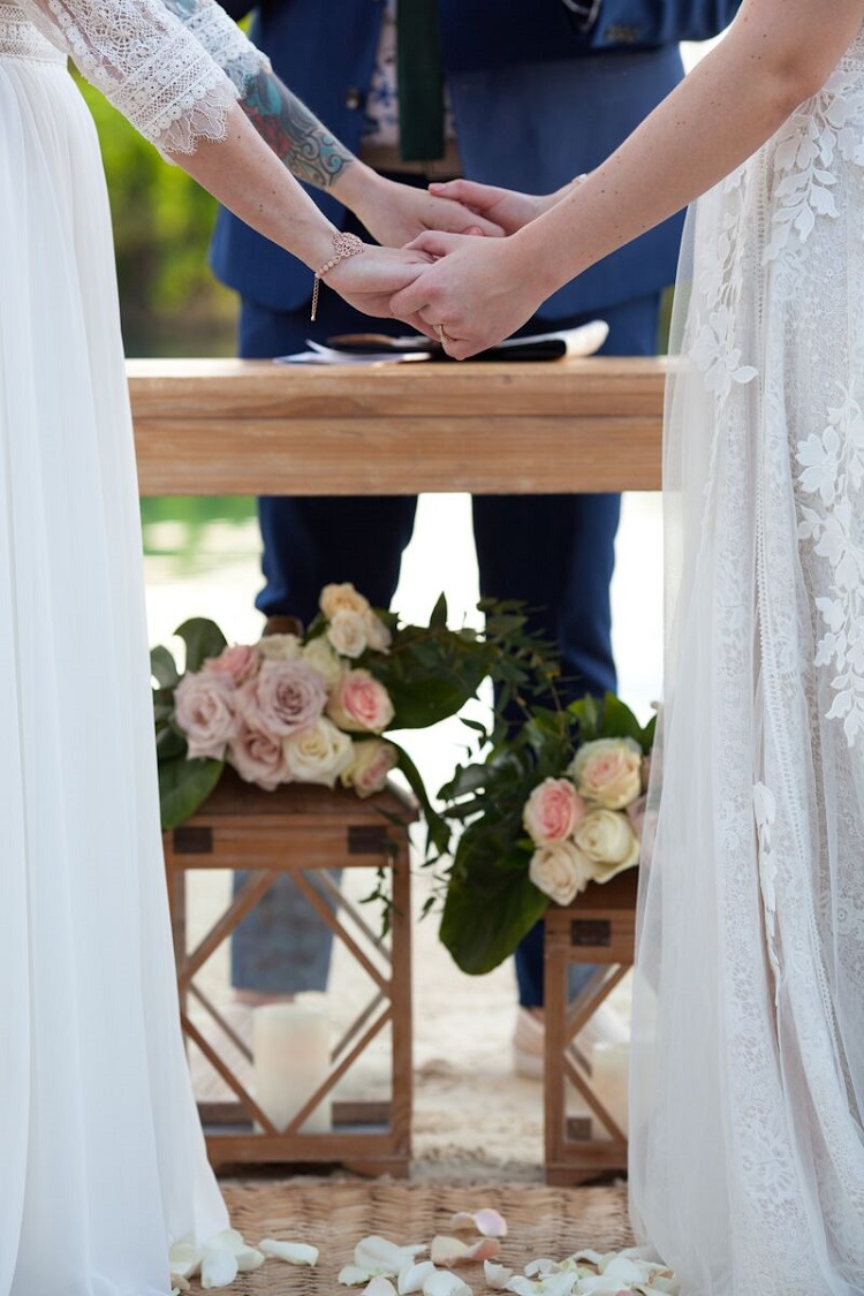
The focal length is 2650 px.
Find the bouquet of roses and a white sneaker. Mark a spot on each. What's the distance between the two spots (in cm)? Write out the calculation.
Bouquet of roses: at (316, 702), depth ≈ 288.6 cm
White sneaker: at (583, 1040), depth ≈ 312.6 cm
Difference across the image ≈ 50.7 cm
Depth difference = 312.6 − 288.6 = 24.0 cm
Total distance = √(difference across the image² + depth difference²) = √(50.7² + 24.0²) = 56.1 cm
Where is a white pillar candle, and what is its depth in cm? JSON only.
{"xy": [292, 1061], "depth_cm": 302.1}
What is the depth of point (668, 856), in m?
2.510
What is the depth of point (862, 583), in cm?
238.5
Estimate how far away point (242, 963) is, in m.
3.313
